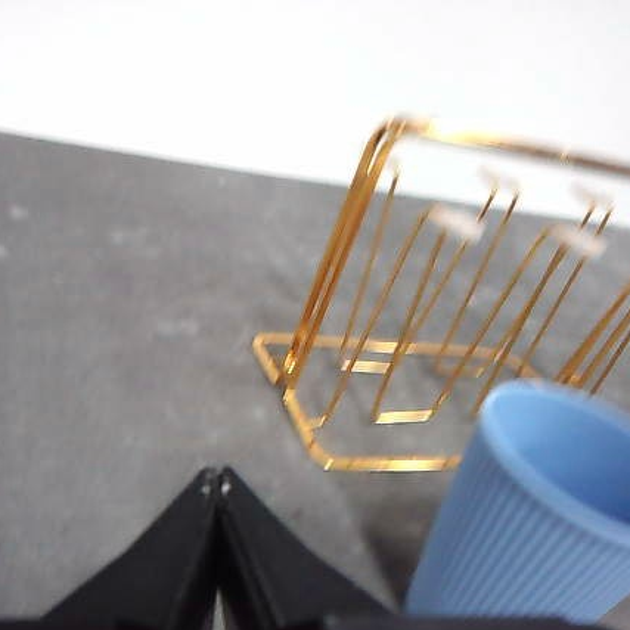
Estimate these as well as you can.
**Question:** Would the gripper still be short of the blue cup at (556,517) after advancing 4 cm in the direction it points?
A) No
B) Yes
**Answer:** B

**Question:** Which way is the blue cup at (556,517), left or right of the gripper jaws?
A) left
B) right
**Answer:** B

